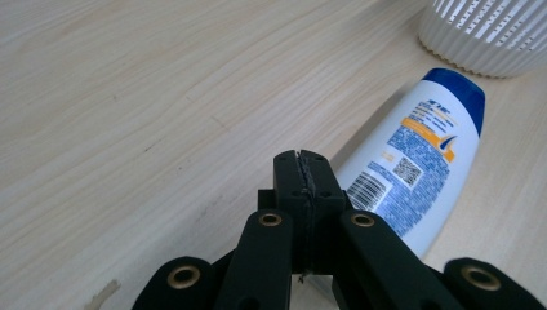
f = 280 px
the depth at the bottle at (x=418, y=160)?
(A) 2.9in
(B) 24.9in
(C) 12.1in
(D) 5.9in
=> (D) 5.9in
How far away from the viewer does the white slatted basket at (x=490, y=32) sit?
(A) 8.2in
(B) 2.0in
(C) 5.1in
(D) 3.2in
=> (A) 8.2in
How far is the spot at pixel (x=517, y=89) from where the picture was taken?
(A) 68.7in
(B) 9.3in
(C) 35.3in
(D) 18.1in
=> (B) 9.3in
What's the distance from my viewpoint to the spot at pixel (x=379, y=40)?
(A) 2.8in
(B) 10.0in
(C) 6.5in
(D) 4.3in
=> (B) 10.0in
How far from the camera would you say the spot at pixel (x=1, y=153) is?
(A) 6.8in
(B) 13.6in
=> (A) 6.8in
